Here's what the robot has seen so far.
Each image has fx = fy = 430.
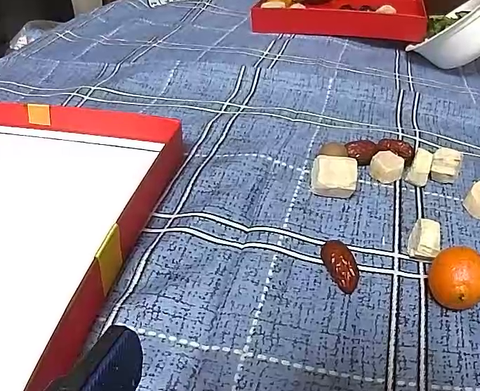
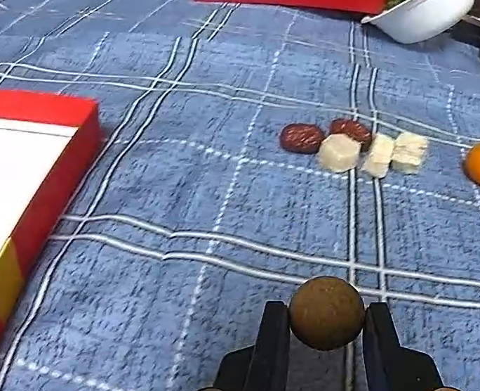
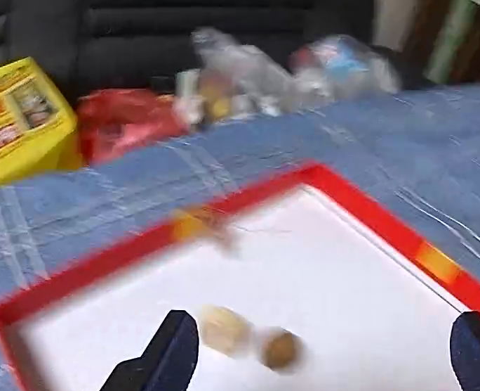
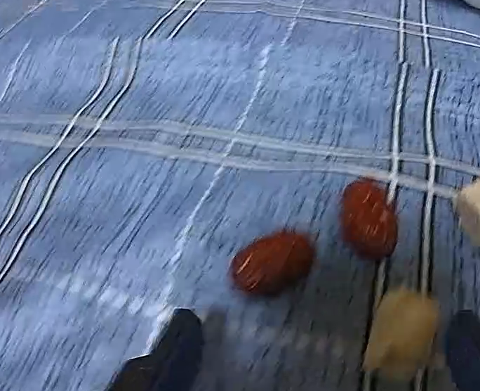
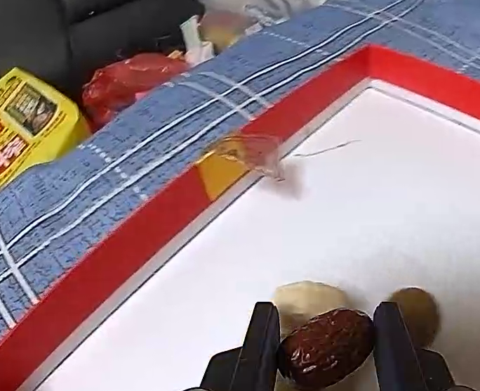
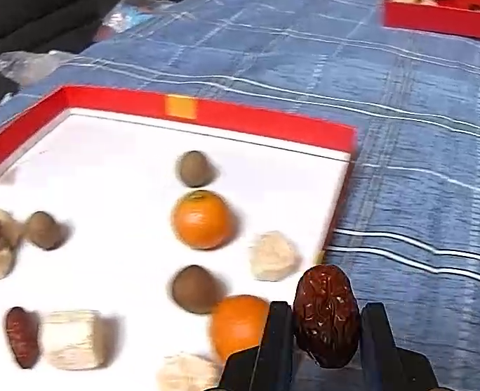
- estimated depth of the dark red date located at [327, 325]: 4in
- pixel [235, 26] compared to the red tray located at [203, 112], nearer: the red tray located at [203, 112]
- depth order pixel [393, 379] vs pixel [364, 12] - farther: pixel [364, 12]
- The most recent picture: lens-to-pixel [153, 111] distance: 13in
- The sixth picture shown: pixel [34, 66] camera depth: 35in
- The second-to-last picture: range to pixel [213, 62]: 11in
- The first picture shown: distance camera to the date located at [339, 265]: 9in
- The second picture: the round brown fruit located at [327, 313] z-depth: 4in
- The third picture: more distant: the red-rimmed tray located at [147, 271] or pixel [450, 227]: pixel [450, 227]
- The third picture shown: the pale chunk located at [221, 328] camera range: 9in
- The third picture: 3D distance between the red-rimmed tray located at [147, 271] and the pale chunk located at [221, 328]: 3in
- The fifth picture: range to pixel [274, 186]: 8in
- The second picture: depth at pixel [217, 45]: 14in
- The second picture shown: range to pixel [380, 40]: 18in
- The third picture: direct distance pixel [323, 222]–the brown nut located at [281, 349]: 5in
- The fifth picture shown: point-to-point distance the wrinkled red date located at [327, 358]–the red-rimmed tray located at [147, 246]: 3in
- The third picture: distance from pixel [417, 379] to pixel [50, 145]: 25in
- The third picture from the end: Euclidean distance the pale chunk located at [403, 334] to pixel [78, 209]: 5in
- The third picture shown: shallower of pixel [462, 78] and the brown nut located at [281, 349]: the brown nut located at [281, 349]
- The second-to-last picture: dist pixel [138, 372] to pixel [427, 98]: 8in
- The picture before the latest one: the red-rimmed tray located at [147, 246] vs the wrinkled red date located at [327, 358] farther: the red-rimmed tray
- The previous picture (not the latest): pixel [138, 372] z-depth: 6in
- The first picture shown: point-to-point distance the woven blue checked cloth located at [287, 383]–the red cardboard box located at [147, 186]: 6in
